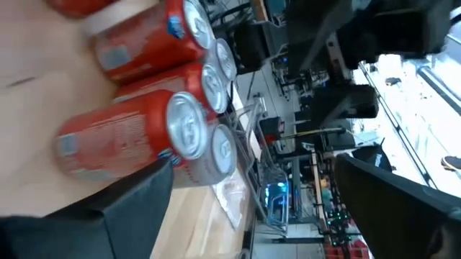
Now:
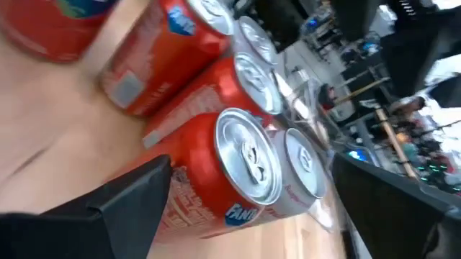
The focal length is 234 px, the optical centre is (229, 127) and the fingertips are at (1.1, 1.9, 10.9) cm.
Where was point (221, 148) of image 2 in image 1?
[170, 116]
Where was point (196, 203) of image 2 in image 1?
[143, 140]
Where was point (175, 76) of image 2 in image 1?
[157, 62]
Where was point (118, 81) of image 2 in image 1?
[111, 49]
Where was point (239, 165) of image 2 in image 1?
[178, 129]
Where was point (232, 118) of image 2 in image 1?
[184, 99]
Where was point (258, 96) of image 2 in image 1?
[212, 98]
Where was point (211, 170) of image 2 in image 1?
[158, 125]
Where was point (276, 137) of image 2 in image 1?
[212, 128]
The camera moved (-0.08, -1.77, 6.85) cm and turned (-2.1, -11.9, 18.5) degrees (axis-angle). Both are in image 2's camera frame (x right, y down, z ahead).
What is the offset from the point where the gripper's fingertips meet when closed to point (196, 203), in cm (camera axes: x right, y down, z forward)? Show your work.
Same point in image 1: (143, 140)
Lens distortion: small
With the camera's turn undone = (143, 140) rotated by (2.1, 11.9, -18.5) degrees = (201, 149)
Shift in y = 149 - 203 = -54 px
Pixels from centre = 149 - 127 = 22 px
Depth = (focal length * move down - pixels from centre * move ahead) / shift = (234 * (-1.77) - 22 * 6.85) / (-54) = (-414.18 - 150.7) / (-54) = -564.88 / (-54) = 10.5 cm
Right of the camera = (x - centre x) * depth / focal length = (196 - 229) * 10.5 / 234 = -1.5 cm
Down from the camera = (y - centre y) * depth / focal length = (203 - 127) * 10.5 / 234 = 3.4 cm
From the fingertips = (right, down, depth) - fingertips = (-1.5, 3.4, 10.5) - (1.1, 1.9, 10.9) = (-2.6, 1.5, -0.4) cm
Between the fingers? maybe
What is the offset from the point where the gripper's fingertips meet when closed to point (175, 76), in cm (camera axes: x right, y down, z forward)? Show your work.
Same point in image 1: (157, 62)
Lens distortion: small
With the camera's turn undone = (157, 62) rotated by (2.1, 11.9, -18.5) degrees = (189, 74)
Shift in x = 189 - 175 = 14 px
Pixels from centre = 189 - 229 = -40 px
Depth = (focal length * move right - pixels from centre * move ahead) / shift = (234 * (-0.08) - (-40) * 6.85) / 14 = (-18.72 - (-274)) / 14 = 255.28 / 14 = 18.2 cm
Right of the camera = (x - centre x) * depth / focal length = (175 - 229) * 18.2 / 234 = -4.2 cm
Down from the camera = (y - centre y) * depth / focal length = (76 - 127) * 18.2 / 234 = -4.0 cm
From the fingertips = (right, down, depth) - fingertips = (-4.2, -4.0, 18.2) - (1.1, 1.9, 10.9) = (-5.3, -5.9, 7.3) cm
Between the fingers? no
